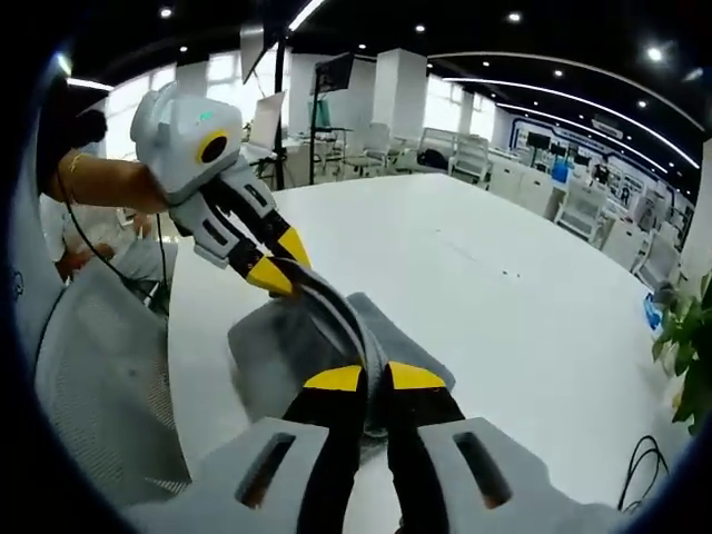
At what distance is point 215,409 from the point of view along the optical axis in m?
0.179

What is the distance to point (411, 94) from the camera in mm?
3730

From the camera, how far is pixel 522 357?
0.844 ft

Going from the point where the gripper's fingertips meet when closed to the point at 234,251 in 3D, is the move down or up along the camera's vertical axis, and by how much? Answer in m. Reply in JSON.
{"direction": "up", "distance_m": 0.062}

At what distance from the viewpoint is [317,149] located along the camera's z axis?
7.328ft

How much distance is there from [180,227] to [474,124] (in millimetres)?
7407

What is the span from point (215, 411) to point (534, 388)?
38.1 cm

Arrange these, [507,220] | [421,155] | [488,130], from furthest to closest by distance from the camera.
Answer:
[488,130], [421,155], [507,220]

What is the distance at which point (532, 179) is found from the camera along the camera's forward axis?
2023 mm

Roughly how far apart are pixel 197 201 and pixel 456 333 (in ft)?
1.095

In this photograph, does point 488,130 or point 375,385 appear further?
point 488,130

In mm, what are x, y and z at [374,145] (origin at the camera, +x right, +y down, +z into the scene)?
(98, -1805, 3396)

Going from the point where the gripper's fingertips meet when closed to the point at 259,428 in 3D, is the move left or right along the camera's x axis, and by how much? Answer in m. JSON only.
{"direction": "left", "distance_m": 0.043}

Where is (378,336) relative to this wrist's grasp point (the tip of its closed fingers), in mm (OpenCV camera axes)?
(2, 42, 164)

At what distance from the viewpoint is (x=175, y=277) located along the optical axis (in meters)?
0.351

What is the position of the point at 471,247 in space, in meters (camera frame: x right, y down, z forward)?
(0.235, -0.029, 0.504)

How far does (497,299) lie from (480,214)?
0.425 meters

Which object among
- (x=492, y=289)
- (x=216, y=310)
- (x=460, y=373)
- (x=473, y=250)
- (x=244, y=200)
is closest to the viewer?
(x=244, y=200)

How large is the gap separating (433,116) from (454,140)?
3.156 meters

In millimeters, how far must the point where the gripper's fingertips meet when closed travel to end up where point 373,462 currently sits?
136

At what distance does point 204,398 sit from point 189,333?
113 mm

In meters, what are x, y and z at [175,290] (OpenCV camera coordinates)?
(-0.351, 0.056, 0.321)

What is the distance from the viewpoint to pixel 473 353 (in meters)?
0.270

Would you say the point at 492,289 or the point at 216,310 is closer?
the point at 216,310

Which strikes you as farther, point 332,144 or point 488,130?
point 488,130

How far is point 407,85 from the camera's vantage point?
3.589 meters

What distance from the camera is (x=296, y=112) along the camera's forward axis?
4.021 meters
